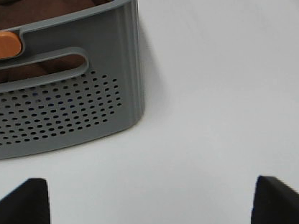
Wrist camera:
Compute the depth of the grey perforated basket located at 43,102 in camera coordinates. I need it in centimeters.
36.8 centimeters
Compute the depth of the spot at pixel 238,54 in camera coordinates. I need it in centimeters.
54.5 centimeters
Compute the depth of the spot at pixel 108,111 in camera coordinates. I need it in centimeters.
41.0 centimeters
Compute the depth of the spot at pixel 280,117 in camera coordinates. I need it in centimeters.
45.9 centimeters
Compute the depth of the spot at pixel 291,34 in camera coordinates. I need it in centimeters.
56.8 centimeters
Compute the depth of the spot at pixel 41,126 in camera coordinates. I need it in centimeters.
39.5 centimeters
